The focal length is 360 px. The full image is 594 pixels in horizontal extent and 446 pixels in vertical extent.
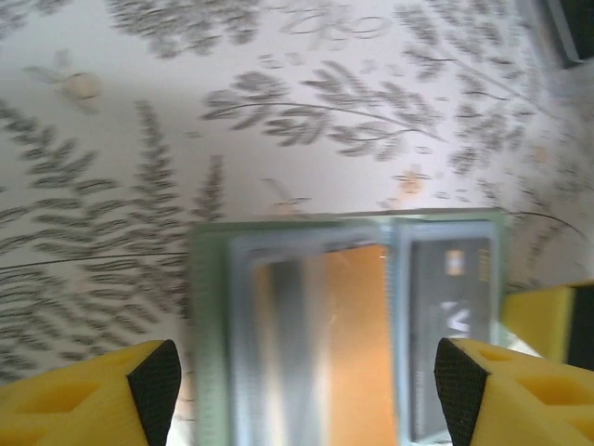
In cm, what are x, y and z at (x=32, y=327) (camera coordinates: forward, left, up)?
(10.1, 7.6, -2.9)

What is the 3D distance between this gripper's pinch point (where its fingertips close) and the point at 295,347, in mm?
41

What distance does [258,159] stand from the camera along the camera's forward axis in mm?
130

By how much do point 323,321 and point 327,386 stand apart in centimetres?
2.4

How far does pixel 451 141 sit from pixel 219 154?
0.112 meters

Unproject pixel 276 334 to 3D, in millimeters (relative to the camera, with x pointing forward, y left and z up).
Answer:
(131, 9, -40)

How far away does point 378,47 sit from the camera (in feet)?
0.500

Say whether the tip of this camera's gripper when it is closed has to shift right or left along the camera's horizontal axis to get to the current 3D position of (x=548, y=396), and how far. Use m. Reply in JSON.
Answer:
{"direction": "right", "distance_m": 0.046}

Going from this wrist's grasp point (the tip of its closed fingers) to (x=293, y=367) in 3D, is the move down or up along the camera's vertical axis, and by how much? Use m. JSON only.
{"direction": "down", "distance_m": 0.018}

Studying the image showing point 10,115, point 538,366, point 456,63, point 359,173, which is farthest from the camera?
point 456,63

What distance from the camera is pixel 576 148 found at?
0.720 ft

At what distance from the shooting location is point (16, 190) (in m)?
0.099

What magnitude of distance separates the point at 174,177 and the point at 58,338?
0.058 meters

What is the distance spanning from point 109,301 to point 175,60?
79mm

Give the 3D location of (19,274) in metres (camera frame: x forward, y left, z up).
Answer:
(0.100, 0.078, -0.014)

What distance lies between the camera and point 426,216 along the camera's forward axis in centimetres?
16.6

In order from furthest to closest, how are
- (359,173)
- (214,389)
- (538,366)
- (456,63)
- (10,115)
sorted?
(456,63) → (359,173) → (214,389) → (10,115) → (538,366)

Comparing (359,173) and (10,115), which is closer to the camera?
(10,115)

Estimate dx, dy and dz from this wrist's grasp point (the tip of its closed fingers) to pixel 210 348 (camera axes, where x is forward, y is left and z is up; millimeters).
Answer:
(28, 32, -8)

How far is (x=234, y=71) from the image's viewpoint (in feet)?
0.411

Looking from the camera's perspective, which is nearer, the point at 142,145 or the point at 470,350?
the point at 470,350

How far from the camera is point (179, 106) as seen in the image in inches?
4.63

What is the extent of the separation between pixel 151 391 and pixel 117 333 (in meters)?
0.040

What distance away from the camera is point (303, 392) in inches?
5.19

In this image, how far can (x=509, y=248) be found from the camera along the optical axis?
0.632ft

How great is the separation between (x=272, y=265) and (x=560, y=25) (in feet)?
0.673
